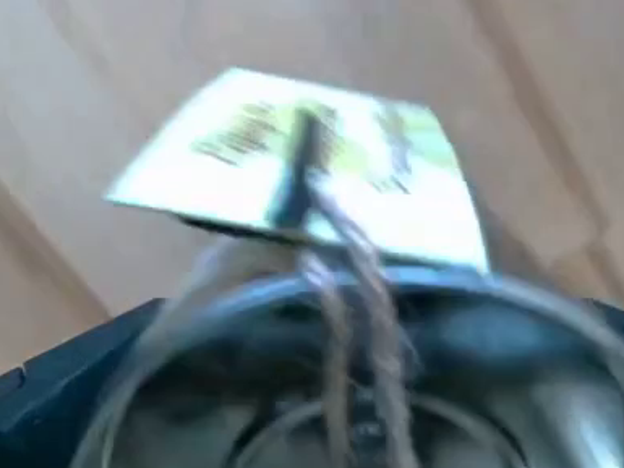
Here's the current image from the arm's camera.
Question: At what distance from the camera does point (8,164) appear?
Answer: It's about 14.5 centimetres away.

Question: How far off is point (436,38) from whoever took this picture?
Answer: Point (436,38) sits about 12.8 centimetres away.

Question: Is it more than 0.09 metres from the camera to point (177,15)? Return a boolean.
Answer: True

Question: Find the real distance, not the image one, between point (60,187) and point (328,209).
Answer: About 11.1 centimetres apart.

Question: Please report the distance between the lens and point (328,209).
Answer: Maybe 6.2 centimetres.

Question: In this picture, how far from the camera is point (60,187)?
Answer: It's roughly 14.6 centimetres from the lens.

